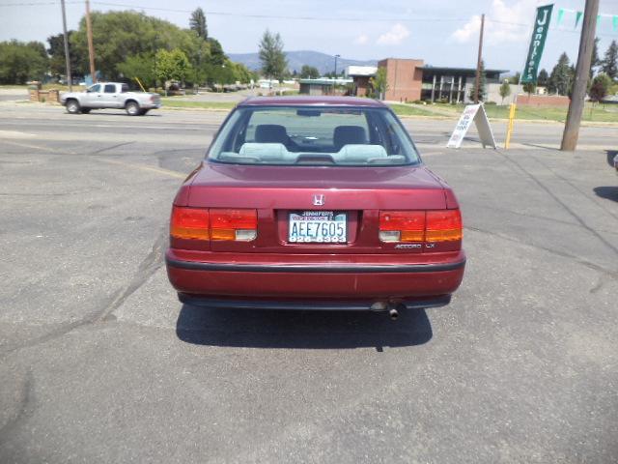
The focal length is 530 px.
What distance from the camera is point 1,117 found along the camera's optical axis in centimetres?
2262

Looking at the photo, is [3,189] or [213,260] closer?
[213,260]

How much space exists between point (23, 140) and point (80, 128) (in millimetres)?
4364

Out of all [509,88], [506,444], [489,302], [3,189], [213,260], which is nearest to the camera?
[506,444]

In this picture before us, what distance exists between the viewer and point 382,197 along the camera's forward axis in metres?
2.96

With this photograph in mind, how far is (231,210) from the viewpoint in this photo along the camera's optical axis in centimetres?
295

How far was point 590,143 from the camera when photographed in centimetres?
1848

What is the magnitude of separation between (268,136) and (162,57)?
62.0m

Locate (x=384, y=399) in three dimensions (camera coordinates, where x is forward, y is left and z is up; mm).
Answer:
(2885, -416, -919)

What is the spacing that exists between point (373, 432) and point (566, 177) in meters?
9.52

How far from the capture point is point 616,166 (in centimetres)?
830

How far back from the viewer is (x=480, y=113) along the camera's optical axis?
50.8 ft

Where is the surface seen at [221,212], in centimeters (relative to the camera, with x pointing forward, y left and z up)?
(295, 49, 11)

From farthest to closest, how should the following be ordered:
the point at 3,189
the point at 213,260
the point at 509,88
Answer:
the point at 509,88, the point at 3,189, the point at 213,260

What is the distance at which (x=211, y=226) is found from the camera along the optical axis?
297 cm

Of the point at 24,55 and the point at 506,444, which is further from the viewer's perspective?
the point at 24,55

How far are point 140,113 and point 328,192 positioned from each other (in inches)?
1045

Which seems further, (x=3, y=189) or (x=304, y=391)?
(x=3, y=189)

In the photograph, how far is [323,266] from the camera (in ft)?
9.70

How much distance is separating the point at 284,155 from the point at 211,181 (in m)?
0.79

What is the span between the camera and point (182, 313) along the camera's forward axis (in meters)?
3.91

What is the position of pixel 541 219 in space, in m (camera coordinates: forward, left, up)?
(6.98, -3.08, 0.16)

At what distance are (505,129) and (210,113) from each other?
53.5ft
